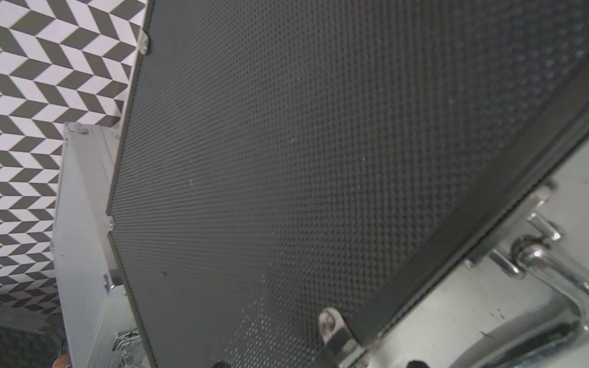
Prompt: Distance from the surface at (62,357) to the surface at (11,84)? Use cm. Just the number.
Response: 35.3

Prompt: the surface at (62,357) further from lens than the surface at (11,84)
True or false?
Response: true

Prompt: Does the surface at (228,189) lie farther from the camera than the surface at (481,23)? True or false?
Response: true

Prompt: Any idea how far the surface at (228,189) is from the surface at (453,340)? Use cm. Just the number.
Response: 11.4

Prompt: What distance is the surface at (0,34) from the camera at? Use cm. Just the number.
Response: 30.6

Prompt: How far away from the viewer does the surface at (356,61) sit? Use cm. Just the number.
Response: 9.4

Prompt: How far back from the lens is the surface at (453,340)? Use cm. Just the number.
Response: 12.4

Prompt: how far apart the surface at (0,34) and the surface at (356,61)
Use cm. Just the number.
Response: 40.1

